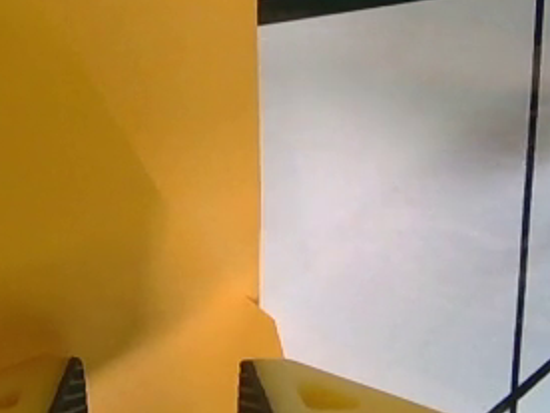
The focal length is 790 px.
Is it more than 50 centimeters from the camera to pixel (541, 370)?
No
Find the distance between pixel (317, 234) and the camera. Tell me briefly.
Roughly 13.0 centimeters from the viewpoint.
Which one is less deep in the scene, pixel (433, 124) or pixel (56, 348)? Tell me briefly.
Looks like pixel (56, 348).
Measure how far pixel (433, 124) and pixel (198, 272) are from each other. Tell me briefly.
Just about 6.4 centimeters.
